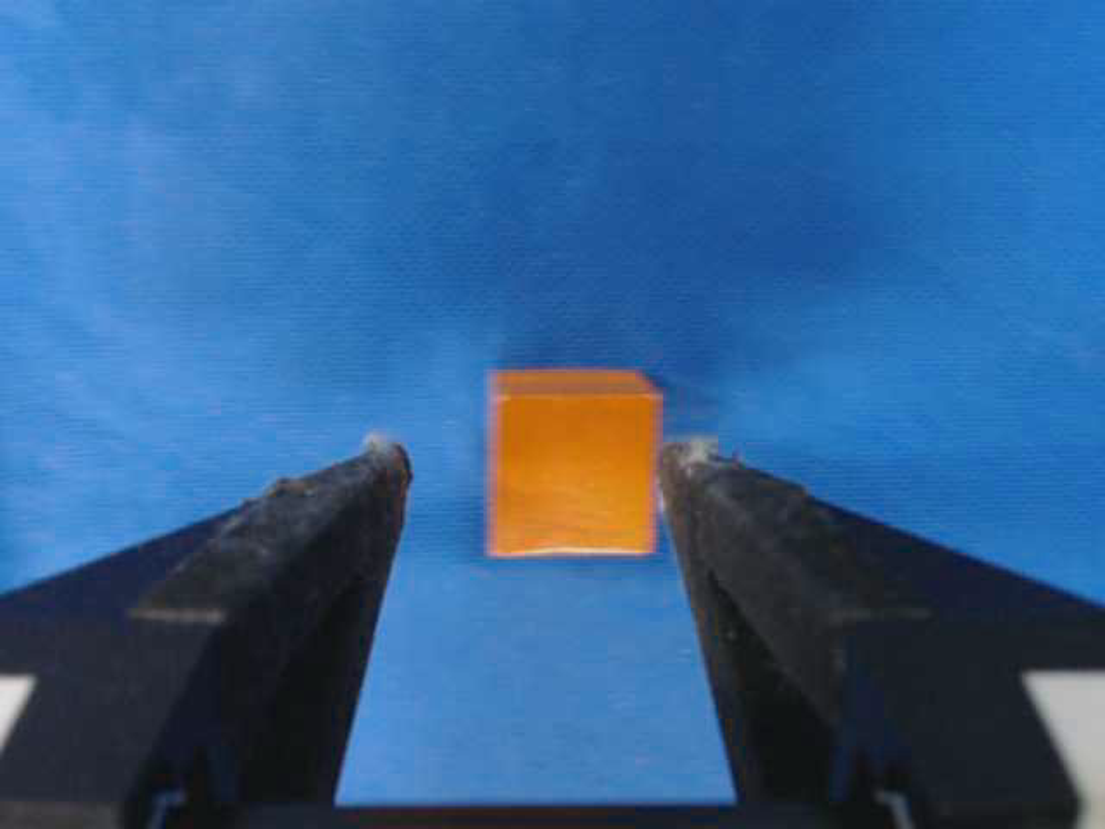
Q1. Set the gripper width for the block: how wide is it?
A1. Something like 2.6 centimetres.

